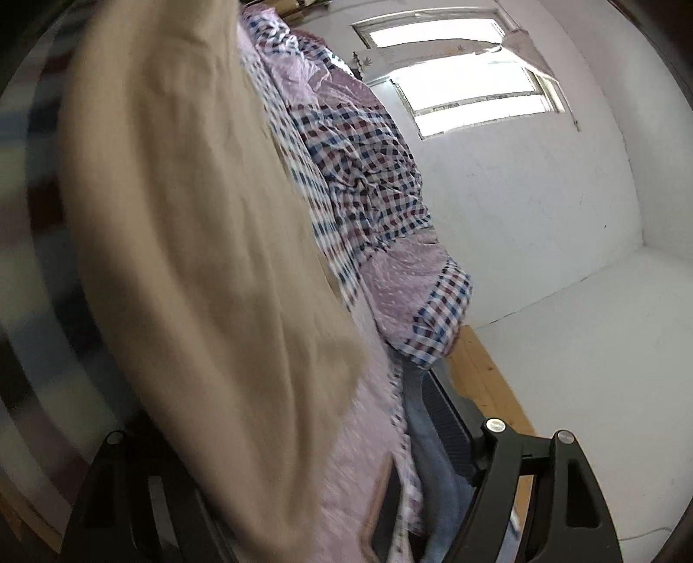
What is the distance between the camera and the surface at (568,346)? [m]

Estimated at 0.953 m.

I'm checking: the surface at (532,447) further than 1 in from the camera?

yes

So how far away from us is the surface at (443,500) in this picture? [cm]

Estimated at 33.9 cm.

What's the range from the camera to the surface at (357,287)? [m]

Its depth is about 0.625 m.

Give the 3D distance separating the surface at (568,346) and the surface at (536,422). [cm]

My estimate is 50.3 cm.

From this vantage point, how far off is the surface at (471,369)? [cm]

113.4 cm, roughly.

